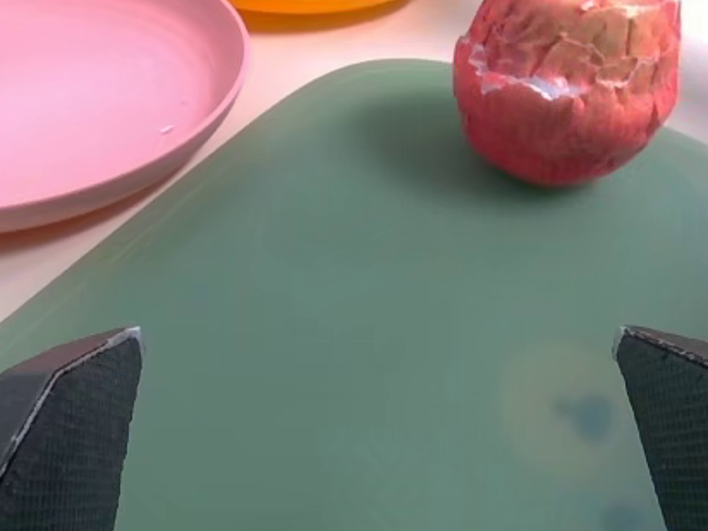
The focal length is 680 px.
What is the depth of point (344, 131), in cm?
27.6
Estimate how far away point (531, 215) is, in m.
0.244
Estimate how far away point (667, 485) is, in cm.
8.8
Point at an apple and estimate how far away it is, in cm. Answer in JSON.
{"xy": [566, 64], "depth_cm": 21.2}
